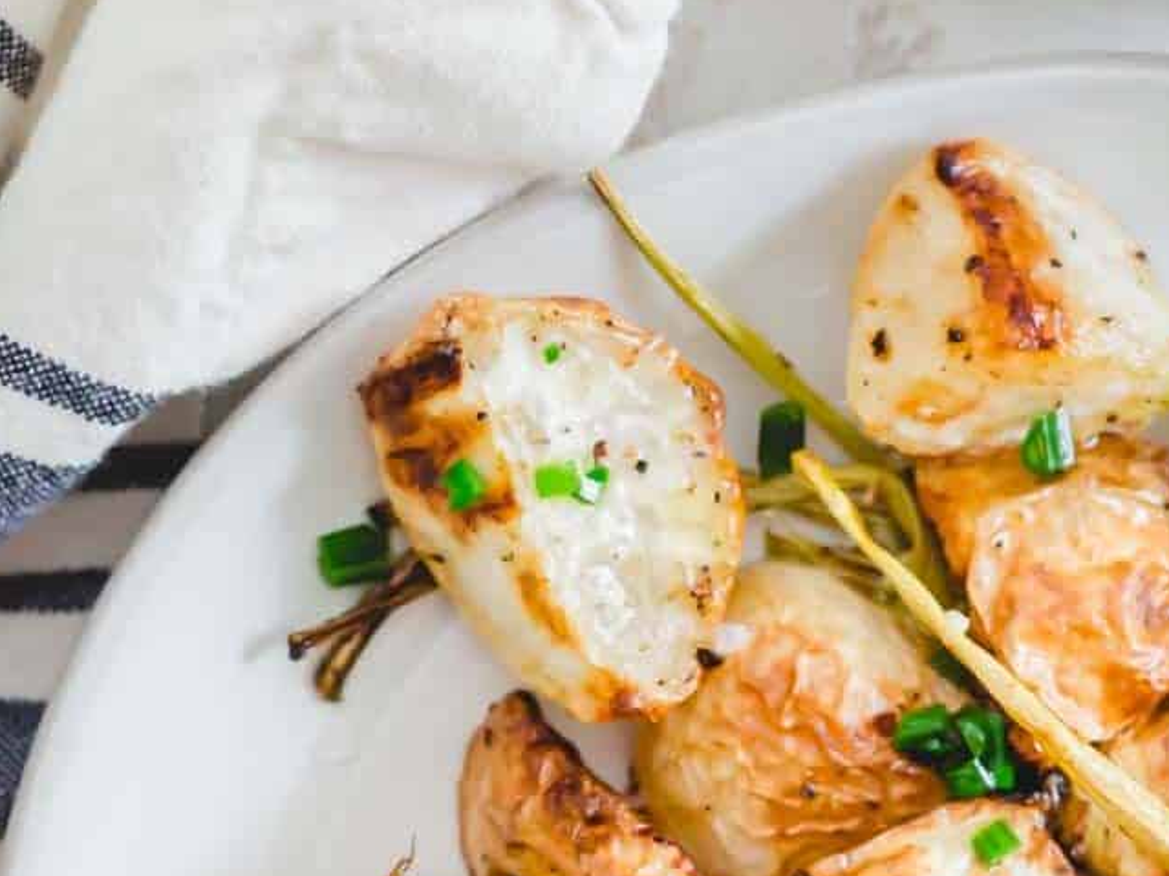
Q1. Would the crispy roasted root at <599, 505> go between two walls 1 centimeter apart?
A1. nope

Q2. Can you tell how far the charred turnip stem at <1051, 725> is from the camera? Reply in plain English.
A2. 45.4 centimeters or so.

